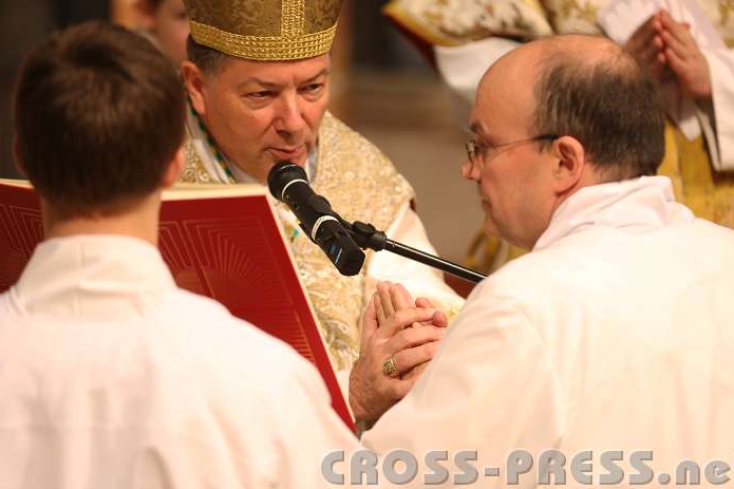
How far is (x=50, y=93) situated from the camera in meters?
4.10

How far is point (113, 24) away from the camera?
13.9 feet

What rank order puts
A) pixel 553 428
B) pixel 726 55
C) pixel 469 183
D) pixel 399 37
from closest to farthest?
pixel 553 428 → pixel 726 55 → pixel 469 183 → pixel 399 37

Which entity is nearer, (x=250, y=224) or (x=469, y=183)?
(x=250, y=224)

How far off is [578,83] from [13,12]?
42.9 feet

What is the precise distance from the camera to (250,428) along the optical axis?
417 centimetres

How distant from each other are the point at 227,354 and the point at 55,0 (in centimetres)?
1383

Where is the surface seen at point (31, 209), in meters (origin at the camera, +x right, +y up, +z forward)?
(-0.73, 0.08, 5.94)

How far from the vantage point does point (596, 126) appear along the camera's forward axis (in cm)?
566

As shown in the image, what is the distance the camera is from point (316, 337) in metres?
6.32

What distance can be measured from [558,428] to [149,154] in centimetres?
118

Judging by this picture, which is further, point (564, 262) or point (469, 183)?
point (469, 183)

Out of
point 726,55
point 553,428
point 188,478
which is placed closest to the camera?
point 188,478

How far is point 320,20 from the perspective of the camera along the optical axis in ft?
24.0

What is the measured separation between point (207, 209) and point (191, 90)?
1678 mm

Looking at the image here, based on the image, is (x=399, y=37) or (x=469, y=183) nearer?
(x=469, y=183)

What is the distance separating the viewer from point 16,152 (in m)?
4.37

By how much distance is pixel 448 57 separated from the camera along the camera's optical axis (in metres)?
9.66

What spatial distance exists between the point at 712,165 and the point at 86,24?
16.5 ft

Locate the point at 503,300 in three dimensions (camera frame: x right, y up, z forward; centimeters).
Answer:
(26, -11, 511)

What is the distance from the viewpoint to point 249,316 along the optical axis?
624 centimetres

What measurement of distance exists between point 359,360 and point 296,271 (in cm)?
58

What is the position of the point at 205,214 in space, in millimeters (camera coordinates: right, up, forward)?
(-344, 63, 5781)
